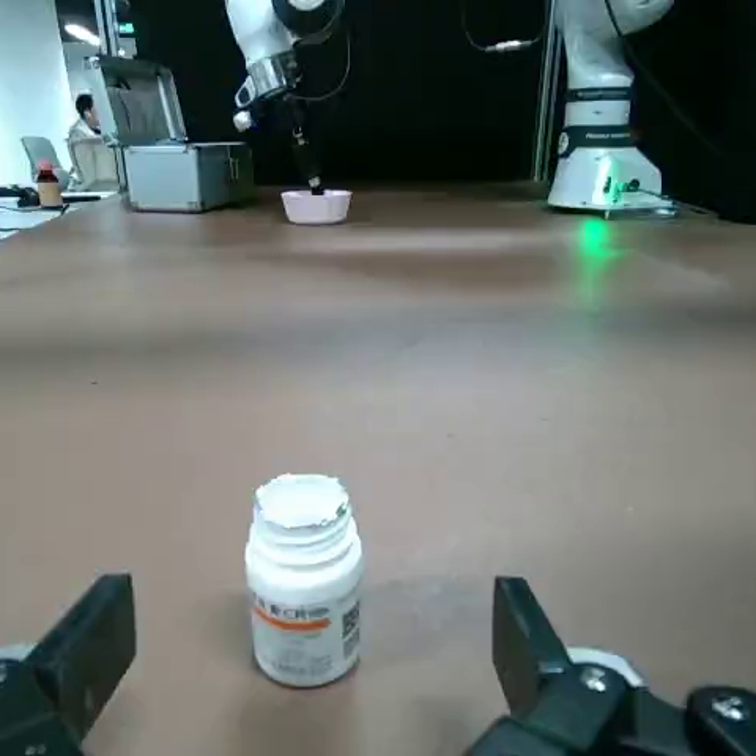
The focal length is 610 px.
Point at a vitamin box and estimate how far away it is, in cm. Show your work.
Pixel: (303, 583)
Endpoints: (303, 474), (303, 687)
Apparent span = 687 − 474 = 213 px
Physical span ≈ 6.2 cm
Distance = focal length × physical span ÷ apparent span = 610 × 6.2 ÷ 213 = 17.8 cm
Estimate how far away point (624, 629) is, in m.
0.197
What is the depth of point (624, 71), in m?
1.032
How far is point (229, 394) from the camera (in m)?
0.373
